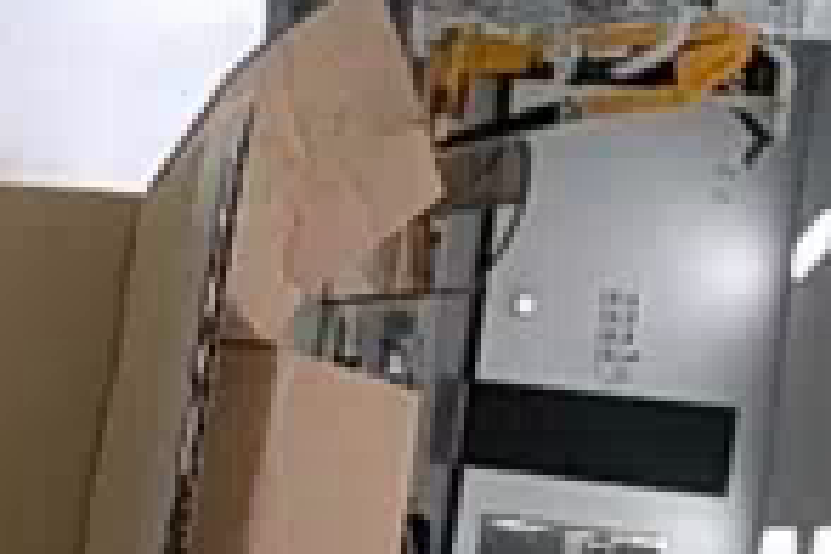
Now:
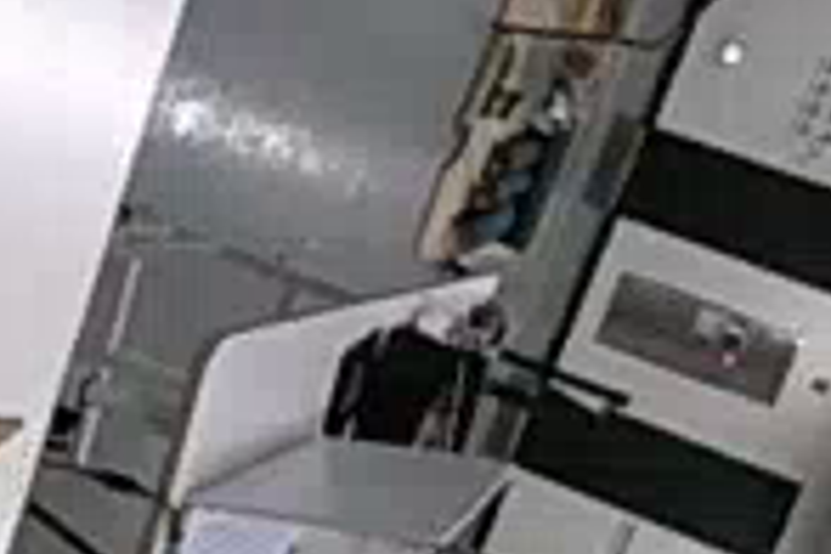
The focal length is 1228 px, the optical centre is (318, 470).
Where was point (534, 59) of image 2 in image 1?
[363, 324]
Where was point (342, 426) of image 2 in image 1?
out of view
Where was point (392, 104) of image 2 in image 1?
hidden
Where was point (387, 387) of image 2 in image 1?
out of view
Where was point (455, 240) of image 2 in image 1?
hidden
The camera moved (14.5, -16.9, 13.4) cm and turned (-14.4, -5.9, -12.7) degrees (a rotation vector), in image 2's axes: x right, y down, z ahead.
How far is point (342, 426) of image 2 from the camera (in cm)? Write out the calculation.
Same point in image 1: out of view, so can't triangulate
Estimated depth ≈ 149.7 cm
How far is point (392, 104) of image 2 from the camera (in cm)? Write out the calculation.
Same point in image 1: hidden, so can't triangulate
Estimated depth ≈ 366.5 cm
